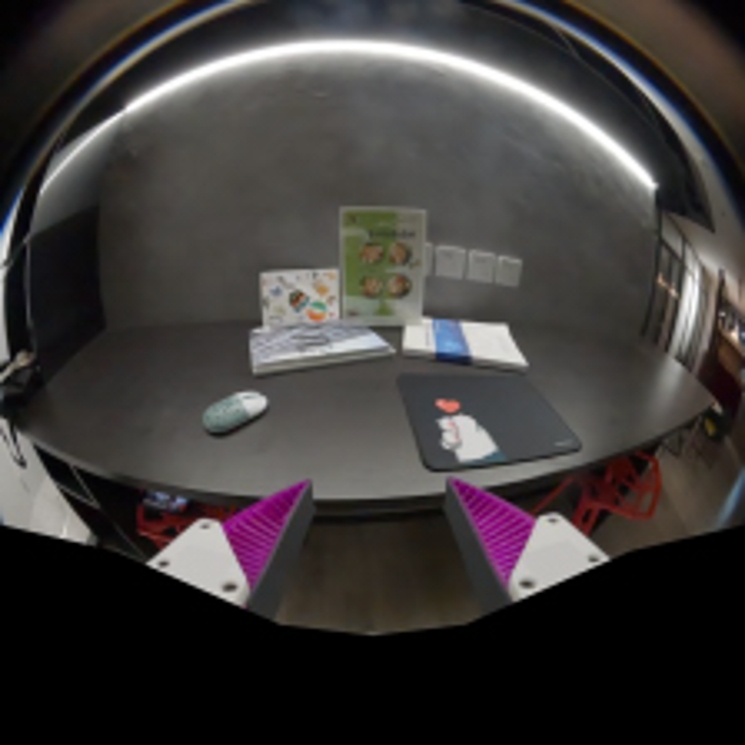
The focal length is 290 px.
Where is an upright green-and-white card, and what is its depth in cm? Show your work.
Position in the image: (384, 264)
Edge pixels: (340, 266), (424, 266)
Size in pixels = 424 - 340 = 84 px
Physical size ~ 21.1 cm
Depth = focal length * physical size / size in pixels = 290 * 21.1 / 84 = 72.8 cm
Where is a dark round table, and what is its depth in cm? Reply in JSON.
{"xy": [167, 384], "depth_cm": 46.8}
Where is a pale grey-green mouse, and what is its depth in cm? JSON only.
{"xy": [234, 414], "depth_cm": 38.6}
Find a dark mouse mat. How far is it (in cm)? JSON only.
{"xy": [500, 414], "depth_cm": 46.4}
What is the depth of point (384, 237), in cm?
66.3
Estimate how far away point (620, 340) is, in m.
0.996
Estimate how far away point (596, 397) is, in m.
0.542
